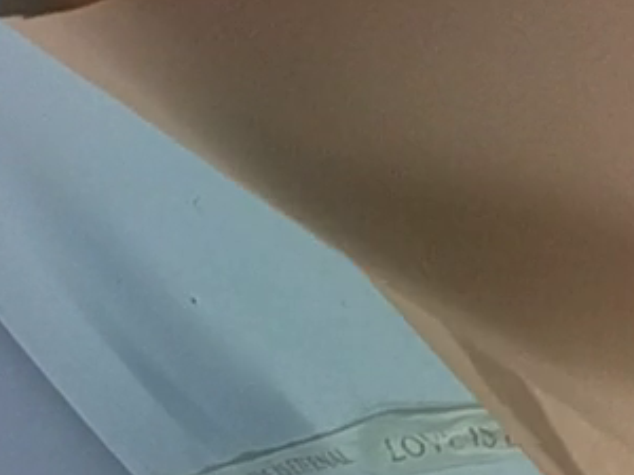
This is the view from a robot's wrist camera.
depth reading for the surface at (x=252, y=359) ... 0.308 meters
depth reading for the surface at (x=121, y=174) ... 0.287 meters
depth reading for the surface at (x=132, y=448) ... 0.541 meters
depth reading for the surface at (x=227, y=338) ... 0.311 meters
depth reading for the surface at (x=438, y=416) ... 0.241 meters
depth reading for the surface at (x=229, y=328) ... 0.304 meters
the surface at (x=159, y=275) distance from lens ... 0.318 meters
